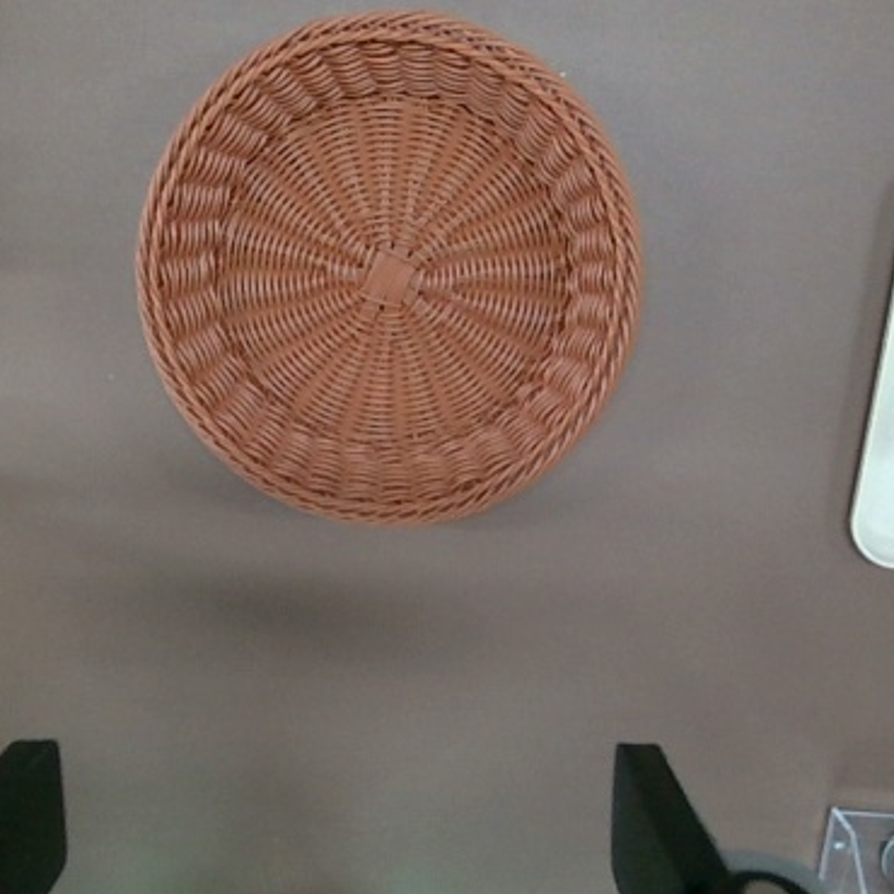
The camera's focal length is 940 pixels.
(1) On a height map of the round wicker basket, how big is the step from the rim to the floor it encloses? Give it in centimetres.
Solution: 4.6
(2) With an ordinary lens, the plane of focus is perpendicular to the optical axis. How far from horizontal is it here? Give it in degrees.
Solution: 12
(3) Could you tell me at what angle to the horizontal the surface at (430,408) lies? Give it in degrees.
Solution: 7
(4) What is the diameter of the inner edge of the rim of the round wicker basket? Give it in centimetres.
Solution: 27.5
